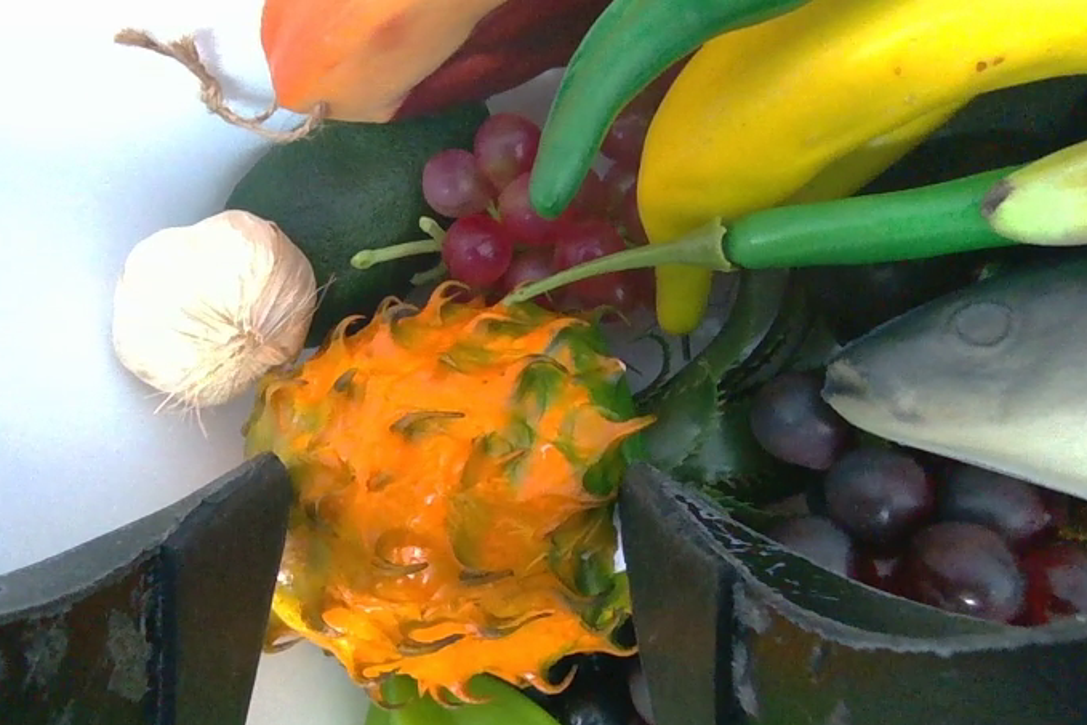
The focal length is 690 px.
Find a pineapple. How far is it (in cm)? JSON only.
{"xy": [449, 424], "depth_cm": 12.7}
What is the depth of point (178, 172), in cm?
18.7
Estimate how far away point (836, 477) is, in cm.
14.3
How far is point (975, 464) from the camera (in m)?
0.13
